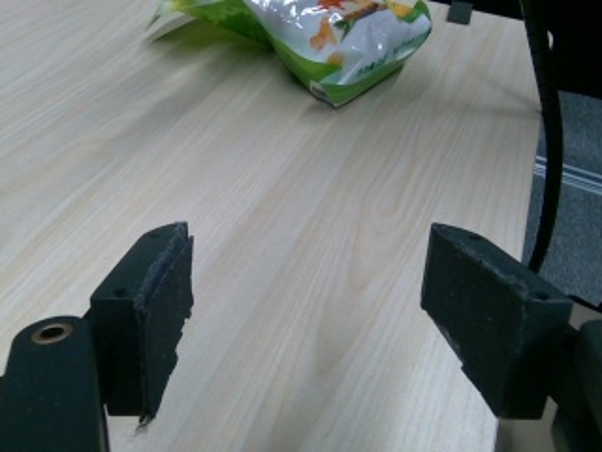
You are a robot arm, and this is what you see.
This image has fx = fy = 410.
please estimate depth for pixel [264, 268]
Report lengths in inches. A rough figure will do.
~8in.
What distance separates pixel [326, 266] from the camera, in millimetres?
~200mm.
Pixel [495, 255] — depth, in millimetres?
~87mm.
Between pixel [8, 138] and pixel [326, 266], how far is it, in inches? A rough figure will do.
~8in.
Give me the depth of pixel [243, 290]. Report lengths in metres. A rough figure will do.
~0.19m.
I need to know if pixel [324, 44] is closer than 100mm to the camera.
No.
